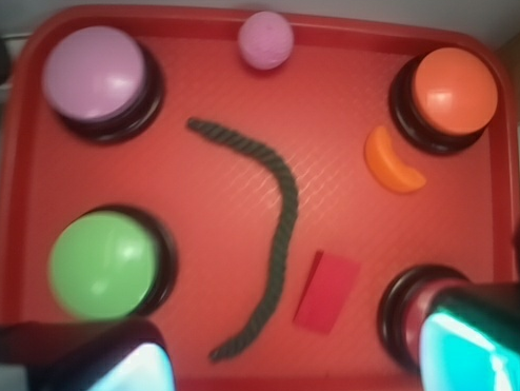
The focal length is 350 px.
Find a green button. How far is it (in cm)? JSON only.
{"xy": [103, 259], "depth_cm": 21.6}
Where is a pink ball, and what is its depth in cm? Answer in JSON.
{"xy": [265, 35], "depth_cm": 24.7}
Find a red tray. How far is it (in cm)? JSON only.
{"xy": [314, 109], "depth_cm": 27.9}
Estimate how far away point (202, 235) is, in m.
0.258
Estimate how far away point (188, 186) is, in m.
0.260
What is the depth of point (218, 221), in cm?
26.1
